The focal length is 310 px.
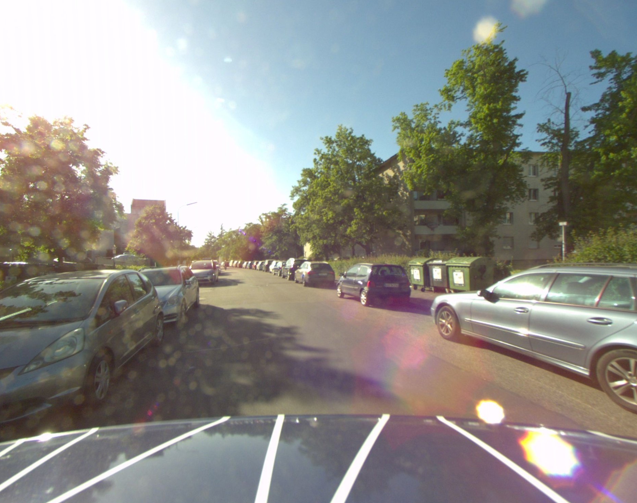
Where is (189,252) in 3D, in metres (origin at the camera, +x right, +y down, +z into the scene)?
(-25.16, 0.10, 57.45)

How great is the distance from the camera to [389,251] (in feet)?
130

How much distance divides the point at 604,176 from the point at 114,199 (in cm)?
3047

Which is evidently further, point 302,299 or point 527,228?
point 527,228

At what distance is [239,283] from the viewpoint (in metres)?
20.9

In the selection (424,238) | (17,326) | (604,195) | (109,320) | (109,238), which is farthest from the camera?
(109,238)

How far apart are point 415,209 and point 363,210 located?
249 inches

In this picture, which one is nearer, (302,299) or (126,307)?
(126,307)

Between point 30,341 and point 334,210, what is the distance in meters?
30.6

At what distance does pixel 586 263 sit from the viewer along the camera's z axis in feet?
27.9

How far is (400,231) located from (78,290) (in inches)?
1217

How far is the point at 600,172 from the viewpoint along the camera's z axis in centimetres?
2152

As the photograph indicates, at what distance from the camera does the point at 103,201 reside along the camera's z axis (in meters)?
17.1

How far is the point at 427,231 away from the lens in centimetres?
3572

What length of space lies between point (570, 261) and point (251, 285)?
595 inches

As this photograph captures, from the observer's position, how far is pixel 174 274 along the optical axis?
8635 mm

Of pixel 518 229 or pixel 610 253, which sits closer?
pixel 610 253

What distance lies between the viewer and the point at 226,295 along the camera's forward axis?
14389 mm

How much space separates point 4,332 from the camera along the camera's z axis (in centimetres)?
362

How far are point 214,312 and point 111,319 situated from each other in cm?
646

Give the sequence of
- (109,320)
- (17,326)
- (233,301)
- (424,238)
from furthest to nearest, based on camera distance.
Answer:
(424,238), (233,301), (17,326), (109,320)

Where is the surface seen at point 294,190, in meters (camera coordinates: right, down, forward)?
(-3.88, -9.21, 47.60)

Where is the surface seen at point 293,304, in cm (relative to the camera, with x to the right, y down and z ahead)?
(-102, 199, 1161)
